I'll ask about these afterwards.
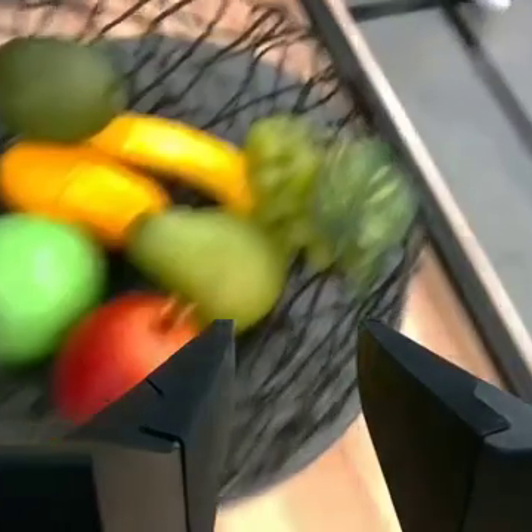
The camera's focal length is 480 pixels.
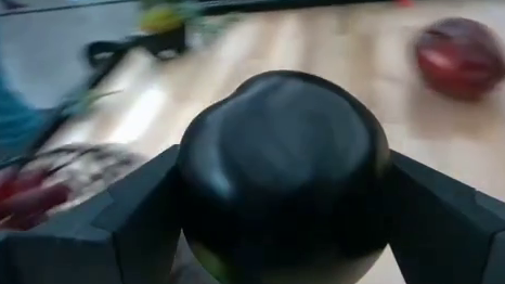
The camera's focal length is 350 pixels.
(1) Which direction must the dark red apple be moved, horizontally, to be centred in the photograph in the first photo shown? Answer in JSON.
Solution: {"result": "right"}
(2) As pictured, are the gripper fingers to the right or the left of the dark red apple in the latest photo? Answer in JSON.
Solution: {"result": "left"}
